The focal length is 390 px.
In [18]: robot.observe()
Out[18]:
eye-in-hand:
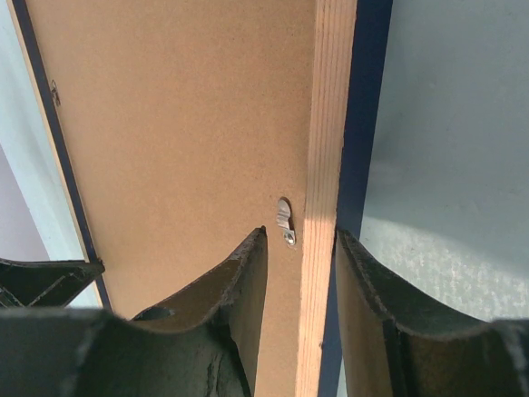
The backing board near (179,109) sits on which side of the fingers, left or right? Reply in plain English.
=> Left, that's it.
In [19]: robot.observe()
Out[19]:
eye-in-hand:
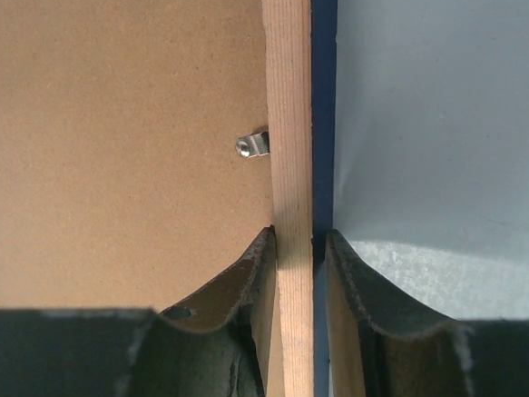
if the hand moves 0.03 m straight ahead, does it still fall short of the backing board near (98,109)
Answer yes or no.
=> yes
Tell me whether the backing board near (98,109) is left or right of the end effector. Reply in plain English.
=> I'd say left.
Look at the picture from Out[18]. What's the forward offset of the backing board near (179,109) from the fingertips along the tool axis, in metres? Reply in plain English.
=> Close to 0.091 m.
